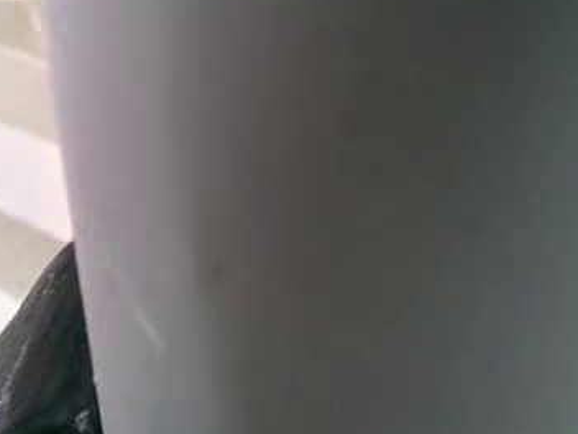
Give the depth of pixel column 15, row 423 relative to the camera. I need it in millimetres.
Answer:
approx. 58 millimetres
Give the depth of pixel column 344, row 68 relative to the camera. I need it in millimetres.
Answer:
approx. 45 millimetres
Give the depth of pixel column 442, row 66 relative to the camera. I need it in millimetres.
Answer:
approx. 46 millimetres
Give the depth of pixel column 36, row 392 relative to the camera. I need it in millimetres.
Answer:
approx. 60 millimetres
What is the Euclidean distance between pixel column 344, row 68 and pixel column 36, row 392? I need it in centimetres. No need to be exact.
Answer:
approx. 4 centimetres
